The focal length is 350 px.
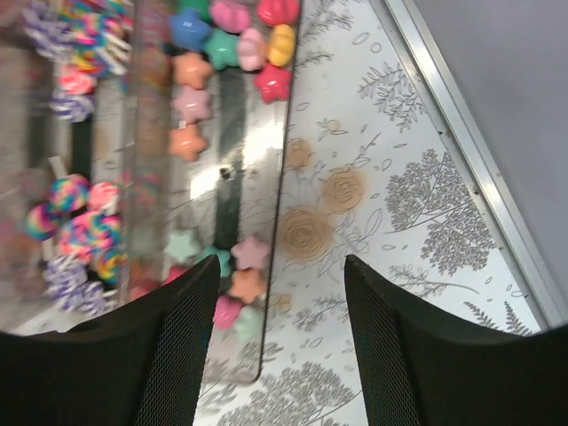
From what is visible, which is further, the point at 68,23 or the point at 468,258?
the point at 468,258

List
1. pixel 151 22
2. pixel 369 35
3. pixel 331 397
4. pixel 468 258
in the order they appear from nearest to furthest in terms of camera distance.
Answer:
pixel 151 22
pixel 369 35
pixel 468 258
pixel 331 397

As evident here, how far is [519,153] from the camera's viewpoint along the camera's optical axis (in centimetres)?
21.1

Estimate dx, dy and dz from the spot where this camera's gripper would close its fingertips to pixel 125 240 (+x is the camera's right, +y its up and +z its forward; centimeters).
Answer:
(-9.1, 0.5, 5.3)

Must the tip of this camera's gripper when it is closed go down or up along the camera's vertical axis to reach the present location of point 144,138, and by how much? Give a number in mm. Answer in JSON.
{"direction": "up", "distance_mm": 66}

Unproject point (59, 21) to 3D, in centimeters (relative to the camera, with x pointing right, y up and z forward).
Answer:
(-13.6, 11.8, 20.9)

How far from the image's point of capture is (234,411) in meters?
0.267

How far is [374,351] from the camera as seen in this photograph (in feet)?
0.325

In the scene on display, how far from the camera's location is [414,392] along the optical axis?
6.9 centimetres

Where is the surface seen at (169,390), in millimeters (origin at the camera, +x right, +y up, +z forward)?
(-29, -43, 86)

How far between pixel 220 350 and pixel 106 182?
14.5cm

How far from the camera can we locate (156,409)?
0.078 metres

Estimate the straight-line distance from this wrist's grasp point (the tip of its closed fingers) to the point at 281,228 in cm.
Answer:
9.3

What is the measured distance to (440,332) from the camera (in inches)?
2.69

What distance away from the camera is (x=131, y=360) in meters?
0.066

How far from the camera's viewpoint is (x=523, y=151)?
206 mm

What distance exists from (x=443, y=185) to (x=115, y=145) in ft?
0.734

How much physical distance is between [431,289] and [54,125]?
0.934 feet

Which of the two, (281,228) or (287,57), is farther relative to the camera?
(281,228)

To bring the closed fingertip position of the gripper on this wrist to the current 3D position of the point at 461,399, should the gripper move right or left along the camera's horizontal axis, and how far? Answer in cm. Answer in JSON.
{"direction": "right", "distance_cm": 3.0}

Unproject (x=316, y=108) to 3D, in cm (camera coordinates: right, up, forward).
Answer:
(2.1, 7.1, 22.9)

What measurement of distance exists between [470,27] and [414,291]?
0.553ft

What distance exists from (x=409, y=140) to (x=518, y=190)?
3.13 inches

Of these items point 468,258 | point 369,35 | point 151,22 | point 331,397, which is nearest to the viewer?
point 151,22

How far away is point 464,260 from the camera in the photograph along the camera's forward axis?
0.242 metres

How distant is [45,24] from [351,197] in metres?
0.216

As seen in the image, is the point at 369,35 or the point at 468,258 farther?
the point at 468,258
